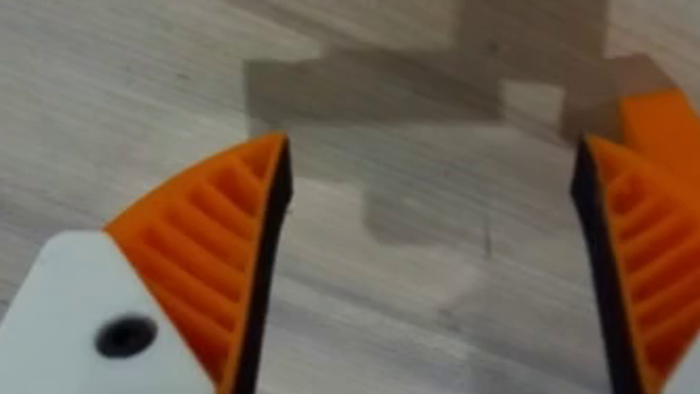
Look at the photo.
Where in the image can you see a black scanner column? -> Black scanner column not found.
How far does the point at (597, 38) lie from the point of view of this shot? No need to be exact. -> 24 centimeters.
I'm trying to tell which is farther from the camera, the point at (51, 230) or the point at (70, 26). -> The point at (51, 230).
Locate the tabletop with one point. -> (370, 24)
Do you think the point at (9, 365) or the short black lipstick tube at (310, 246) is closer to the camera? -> Not visible.
